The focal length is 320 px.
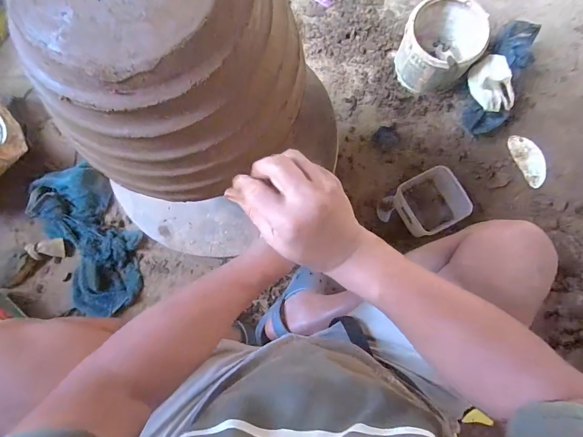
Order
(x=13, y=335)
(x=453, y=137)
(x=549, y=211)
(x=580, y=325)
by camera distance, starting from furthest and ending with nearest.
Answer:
1. (x=453, y=137)
2. (x=549, y=211)
3. (x=580, y=325)
4. (x=13, y=335)

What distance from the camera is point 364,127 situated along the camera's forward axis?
2.727ft

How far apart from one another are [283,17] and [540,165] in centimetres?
79.0

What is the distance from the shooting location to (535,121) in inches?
32.78

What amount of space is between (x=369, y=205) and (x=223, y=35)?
24.07 inches

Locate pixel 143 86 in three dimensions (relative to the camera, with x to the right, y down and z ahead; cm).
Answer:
(-11.0, -9.8, 24.6)

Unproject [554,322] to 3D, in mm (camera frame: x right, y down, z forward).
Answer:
(544, 216, 653)

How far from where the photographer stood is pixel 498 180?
2.565ft

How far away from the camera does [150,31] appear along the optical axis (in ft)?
0.79

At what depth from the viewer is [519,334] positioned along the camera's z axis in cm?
30.4

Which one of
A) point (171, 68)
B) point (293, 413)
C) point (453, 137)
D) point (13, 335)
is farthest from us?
point (453, 137)

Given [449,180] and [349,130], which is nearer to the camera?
[449,180]

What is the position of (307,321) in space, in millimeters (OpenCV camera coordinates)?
(31, 192, 599)

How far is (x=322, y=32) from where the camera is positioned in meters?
0.88

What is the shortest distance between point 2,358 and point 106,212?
485mm

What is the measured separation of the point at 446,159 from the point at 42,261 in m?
1.01

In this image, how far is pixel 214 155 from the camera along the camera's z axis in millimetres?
308

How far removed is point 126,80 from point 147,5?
0.06m

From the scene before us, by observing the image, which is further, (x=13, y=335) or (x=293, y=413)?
(x=13, y=335)

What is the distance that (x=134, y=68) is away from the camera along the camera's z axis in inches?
9.42

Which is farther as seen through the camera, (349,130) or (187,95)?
(349,130)

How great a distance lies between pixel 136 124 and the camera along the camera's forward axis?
0.27 meters

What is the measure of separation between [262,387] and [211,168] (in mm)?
232
